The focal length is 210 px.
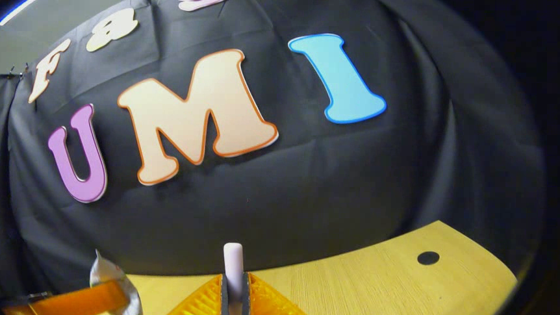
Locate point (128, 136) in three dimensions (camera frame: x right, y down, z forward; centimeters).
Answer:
(-38.7, -8.0, 43.8)

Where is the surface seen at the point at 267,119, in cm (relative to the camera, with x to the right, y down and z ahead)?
(-2.6, -9.7, 46.7)

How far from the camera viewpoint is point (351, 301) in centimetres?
26.1

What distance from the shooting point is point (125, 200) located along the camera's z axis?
437 mm

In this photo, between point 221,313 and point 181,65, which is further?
point 181,65

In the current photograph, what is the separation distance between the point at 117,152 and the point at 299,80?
0.514 meters

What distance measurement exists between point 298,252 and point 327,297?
0.177 metres

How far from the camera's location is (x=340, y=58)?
0.466 meters

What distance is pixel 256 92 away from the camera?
468 mm

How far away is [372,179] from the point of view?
18.13 inches

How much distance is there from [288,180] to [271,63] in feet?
1.066

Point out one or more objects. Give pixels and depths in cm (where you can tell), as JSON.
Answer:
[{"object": "cloth wall", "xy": [274, 195], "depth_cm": 45.9}, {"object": "toothbrush", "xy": [233, 260], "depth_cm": 12.1}, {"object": "tube", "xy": [130, 308]}]

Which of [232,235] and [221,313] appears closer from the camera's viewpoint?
[221,313]

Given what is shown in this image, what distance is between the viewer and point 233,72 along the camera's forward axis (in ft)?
1.520

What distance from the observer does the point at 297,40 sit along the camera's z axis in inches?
18.56

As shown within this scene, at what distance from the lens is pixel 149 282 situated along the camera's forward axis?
41.1cm

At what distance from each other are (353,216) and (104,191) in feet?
2.178
